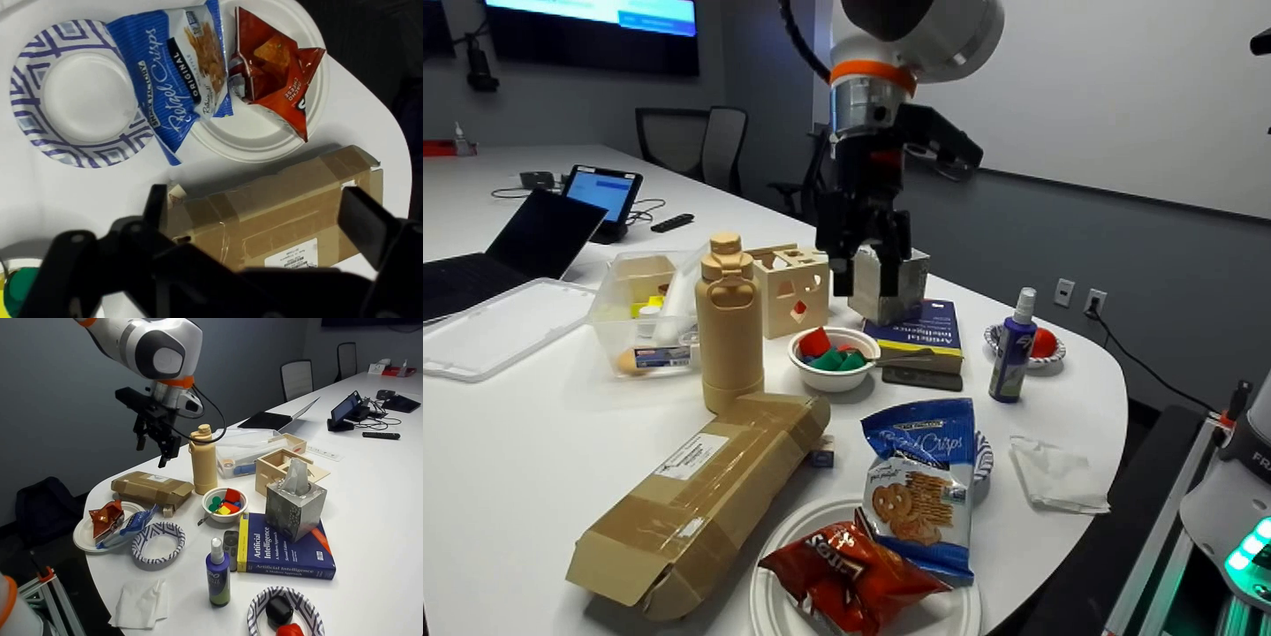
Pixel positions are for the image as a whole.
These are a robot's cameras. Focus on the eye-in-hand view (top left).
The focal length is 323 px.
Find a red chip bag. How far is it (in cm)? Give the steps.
Pixel: (278, 75)
Edge pixels: (256, 104), (290, 37)
Span in the image = sqrt((290 - 256)^2 + (104 - 37)^2) = 75 px
Actual span ≈ 8.1 cm
Depth = focal length * actual span / span in the image = 323 * 8.1 / 75 = 34.9 cm
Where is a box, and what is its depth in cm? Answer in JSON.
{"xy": [286, 207], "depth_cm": 36.1}
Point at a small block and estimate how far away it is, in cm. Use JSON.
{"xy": [176, 194], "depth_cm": 37.1}
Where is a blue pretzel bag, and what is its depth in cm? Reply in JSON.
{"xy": [172, 70], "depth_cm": 31.0}
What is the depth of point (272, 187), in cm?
37.1
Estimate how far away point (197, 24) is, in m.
0.323
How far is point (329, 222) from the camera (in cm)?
39.2
